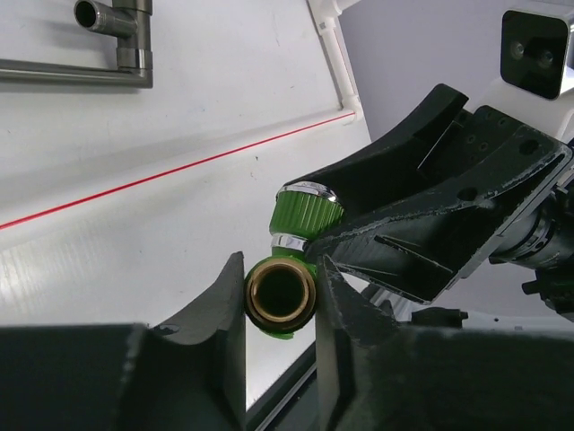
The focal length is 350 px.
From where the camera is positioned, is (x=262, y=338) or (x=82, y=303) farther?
(x=82, y=303)

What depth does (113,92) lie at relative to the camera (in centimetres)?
28.4

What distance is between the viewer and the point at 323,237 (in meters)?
0.171

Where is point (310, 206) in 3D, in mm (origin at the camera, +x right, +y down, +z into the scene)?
(11, -7, 177)

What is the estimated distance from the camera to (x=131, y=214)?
10.98 inches

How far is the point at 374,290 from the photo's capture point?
0.636 meters

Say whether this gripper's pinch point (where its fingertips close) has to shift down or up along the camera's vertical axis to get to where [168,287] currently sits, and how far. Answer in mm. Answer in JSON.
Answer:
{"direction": "down", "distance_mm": 38}

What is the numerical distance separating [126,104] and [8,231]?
0.143 meters

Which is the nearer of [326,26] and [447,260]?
[447,260]

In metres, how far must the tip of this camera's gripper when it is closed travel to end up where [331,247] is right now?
0.031

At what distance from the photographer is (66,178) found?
24.4 cm

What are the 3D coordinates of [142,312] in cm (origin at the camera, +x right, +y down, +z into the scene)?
(-11.4, 7.0, 27.1)

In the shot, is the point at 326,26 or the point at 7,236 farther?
the point at 326,26

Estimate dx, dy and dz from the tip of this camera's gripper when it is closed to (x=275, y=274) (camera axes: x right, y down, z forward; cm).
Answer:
(-0.3, 0.1, -2.8)

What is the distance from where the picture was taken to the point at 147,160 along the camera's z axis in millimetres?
300

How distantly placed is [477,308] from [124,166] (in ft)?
2.528

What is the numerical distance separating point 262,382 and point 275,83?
478 mm

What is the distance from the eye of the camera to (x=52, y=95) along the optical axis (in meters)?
0.245

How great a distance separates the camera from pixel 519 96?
0.197 m

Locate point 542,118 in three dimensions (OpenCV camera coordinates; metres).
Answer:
(0.134, -0.055, 0.185)

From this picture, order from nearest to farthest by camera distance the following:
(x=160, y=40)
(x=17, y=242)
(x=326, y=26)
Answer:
1. (x=17, y=242)
2. (x=160, y=40)
3. (x=326, y=26)

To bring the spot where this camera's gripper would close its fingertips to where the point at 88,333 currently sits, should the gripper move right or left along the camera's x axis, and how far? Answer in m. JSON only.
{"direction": "left", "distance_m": 0.018}

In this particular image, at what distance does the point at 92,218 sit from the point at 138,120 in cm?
9.7

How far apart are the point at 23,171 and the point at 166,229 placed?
0.110 metres

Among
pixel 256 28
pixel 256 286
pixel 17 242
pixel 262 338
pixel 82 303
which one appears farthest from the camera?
pixel 256 28

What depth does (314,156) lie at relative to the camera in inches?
21.40

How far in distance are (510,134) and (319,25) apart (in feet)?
1.805
